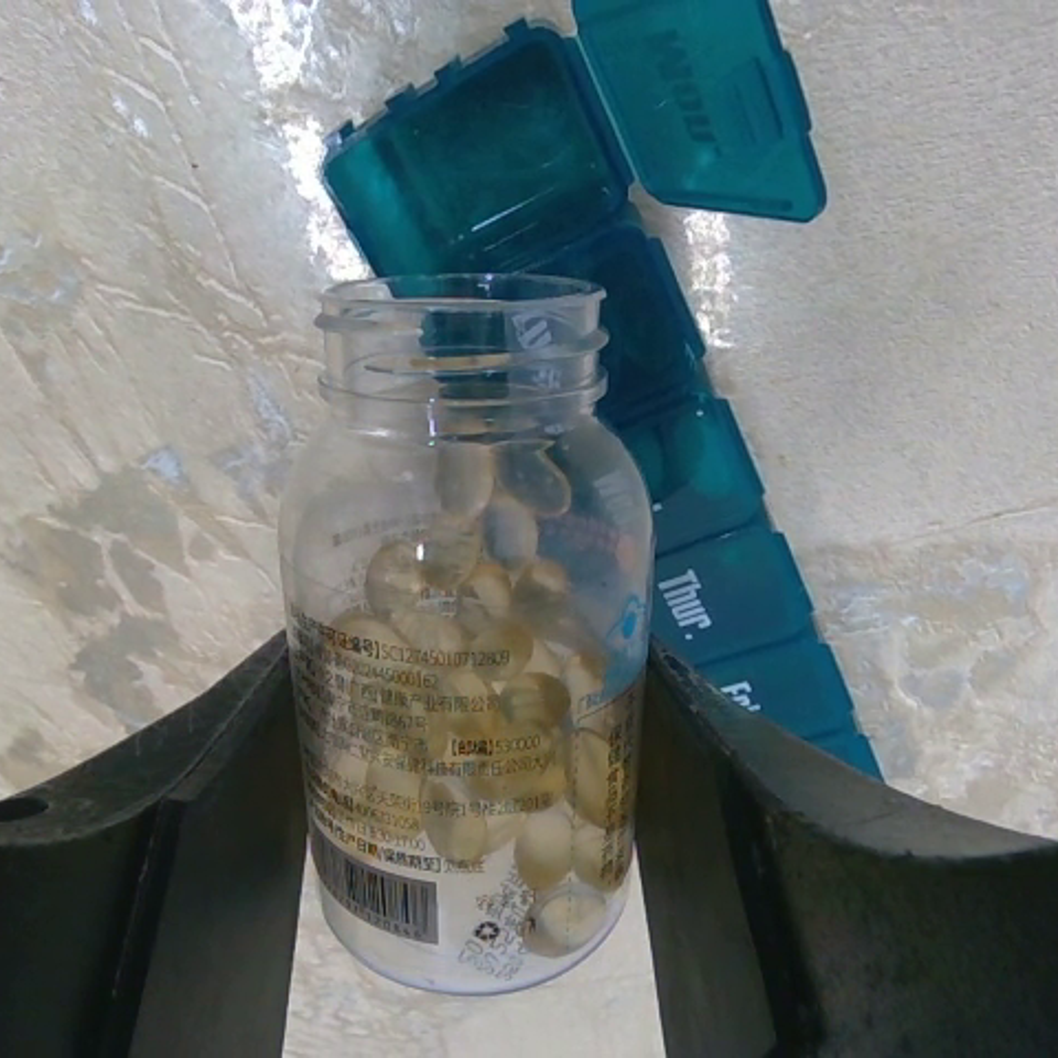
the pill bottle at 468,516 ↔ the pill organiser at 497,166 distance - 56mm.
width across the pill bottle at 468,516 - 47mm.
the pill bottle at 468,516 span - 93mm.
